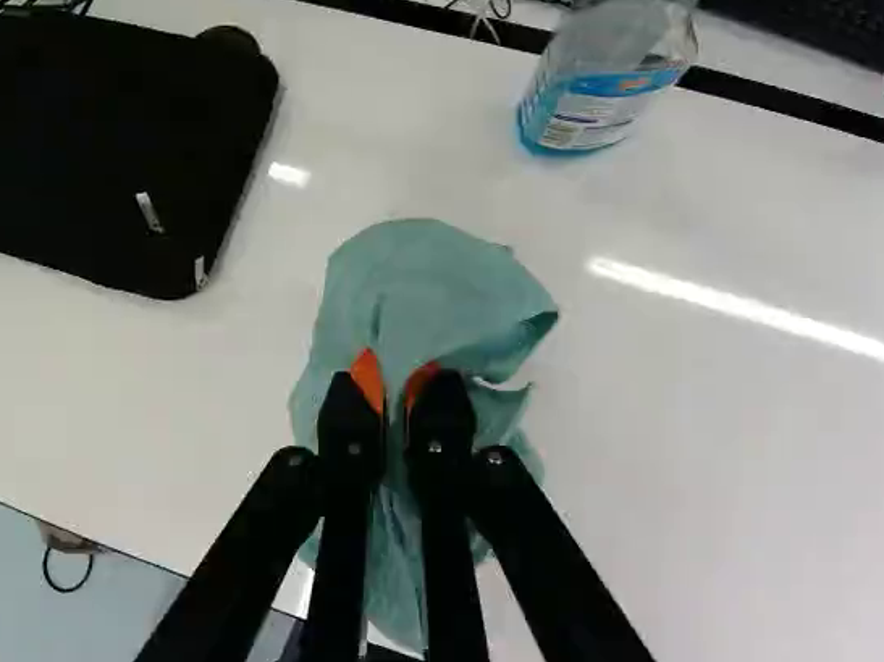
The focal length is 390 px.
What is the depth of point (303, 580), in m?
0.321
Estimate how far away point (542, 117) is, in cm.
34.4
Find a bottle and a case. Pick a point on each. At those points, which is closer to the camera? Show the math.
Bottle: pixel (590, 108), depth: about 31.8 cm
Case: pixel (88, 157), depth: about 35.1 cm
Compare the depths: 31.8 < 35.1
Answer: bottle
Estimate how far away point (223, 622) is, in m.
0.084
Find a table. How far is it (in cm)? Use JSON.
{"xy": [684, 457], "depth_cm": 34.1}
